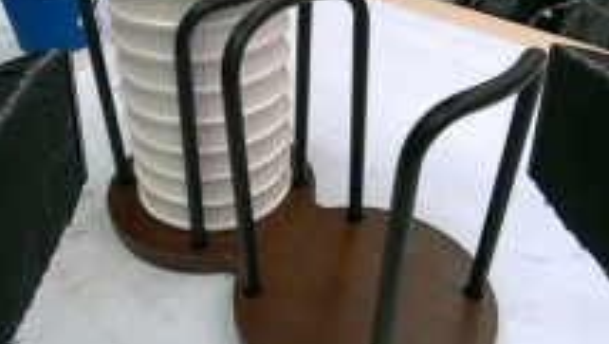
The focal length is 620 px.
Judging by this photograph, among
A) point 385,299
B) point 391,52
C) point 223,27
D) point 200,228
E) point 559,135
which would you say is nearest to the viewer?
point 559,135

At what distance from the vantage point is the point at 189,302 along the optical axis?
27.3 cm

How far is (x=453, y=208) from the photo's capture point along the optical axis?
32.4 cm

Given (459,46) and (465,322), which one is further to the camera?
(459,46)

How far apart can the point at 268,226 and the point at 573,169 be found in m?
0.201

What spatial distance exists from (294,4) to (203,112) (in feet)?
0.215

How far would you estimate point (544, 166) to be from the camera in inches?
4.59

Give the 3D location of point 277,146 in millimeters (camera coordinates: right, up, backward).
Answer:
(-13, 12, -284)

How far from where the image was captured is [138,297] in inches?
10.78

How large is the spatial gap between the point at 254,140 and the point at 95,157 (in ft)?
0.439

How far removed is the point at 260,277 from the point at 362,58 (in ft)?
0.321

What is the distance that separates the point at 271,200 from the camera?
0.299 metres

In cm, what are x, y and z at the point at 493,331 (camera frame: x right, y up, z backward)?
(7.2, -6.1, -25.0)

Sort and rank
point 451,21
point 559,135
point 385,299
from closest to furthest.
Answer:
point 559,135 → point 385,299 → point 451,21

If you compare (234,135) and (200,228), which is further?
(200,228)

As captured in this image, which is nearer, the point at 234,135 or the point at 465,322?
the point at 234,135

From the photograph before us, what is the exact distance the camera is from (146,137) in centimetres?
26.9

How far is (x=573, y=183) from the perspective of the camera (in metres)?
0.105

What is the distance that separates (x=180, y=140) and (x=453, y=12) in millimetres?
346

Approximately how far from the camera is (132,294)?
27.6cm

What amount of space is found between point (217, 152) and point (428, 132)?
0.124 meters

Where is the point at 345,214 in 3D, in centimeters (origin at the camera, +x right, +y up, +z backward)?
(1.9, -2.0, -30.2)

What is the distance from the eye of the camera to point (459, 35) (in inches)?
18.99
